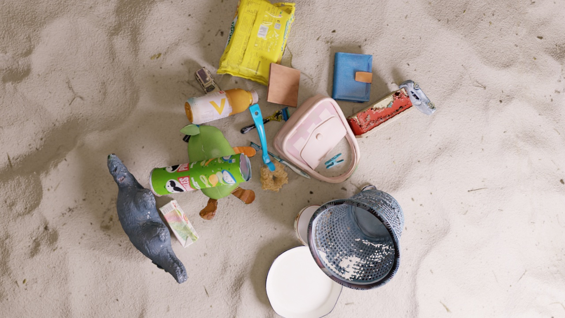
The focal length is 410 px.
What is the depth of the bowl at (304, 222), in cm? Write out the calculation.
Edges: (316, 204), (303, 244)
Real span across the view ~ 11.1 cm
Span in pixels = sqrt((316 - 303)**2 + (244 - 204)**2) = 42 px
Depth = focal length * real span / span in pixels = 410 * 11.1 / 42 = 108.4 cm
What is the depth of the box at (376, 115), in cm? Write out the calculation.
Edges: (352, 129), (409, 96)
Real span across the view ~ 17.8 cm
Span in pixels = sqrt((409 - 352)**2 + (129 - 96)**2) = 66 px
Depth = focal length * real span / span in pixels = 410 * 17.8 / 66 = 110.6 cm
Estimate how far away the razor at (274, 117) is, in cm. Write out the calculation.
Edges: (241, 133), (289, 112)
Real span across the view ~ 14.2 cm
Span in pixels = sqrt((289 - 241)**2 + (133 - 112)**2) = 52 px
Depth = focal length * real span / span in pixels = 410 * 14.2 / 52 = 112.0 cm
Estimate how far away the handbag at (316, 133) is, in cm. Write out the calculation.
Edges: (291, 115), (355, 169)
Real span across the view ~ 22.6 cm
Span in pixels = sqrt((355 - 291)**2 + (169 - 115)**2) = 84 px
Depth = focal length * real span / span in pixels = 410 * 22.6 / 84 = 110.3 cm
